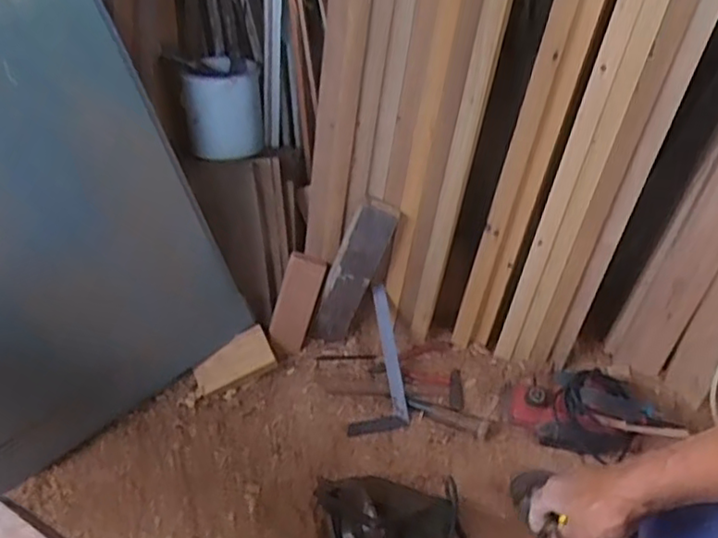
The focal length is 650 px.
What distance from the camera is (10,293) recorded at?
1.136 metres

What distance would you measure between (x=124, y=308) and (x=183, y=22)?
0.603 metres

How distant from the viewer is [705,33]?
3.995 ft

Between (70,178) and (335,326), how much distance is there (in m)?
0.600

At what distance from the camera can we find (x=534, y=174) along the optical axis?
3.749ft

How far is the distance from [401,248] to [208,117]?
49.3cm

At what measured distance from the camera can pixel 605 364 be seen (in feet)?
4.637

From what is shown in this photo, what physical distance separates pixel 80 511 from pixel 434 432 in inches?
27.27

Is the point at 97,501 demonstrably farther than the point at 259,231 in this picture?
No

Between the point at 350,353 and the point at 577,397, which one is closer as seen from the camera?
the point at 577,397

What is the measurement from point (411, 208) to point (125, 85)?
554 mm

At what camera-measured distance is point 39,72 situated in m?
1.016

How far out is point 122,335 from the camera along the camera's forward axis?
1.274m

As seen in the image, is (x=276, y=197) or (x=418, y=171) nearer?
(x=418, y=171)

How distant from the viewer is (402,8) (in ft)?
3.179

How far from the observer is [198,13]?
4.523 ft

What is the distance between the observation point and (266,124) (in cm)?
148.0

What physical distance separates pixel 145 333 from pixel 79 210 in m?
0.280

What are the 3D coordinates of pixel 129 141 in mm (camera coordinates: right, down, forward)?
(-397, -220, 1128)

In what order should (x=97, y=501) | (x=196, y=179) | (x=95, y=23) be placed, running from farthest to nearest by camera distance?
(x=196, y=179), (x=97, y=501), (x=95, y=23)

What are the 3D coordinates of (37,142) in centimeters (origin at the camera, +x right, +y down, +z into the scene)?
(-52.7, -20.7, 107.0)

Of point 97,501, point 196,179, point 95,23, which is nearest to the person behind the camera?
point 95,23

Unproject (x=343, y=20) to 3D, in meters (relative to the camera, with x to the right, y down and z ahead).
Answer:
(-0.024, -0.391, 1.027)
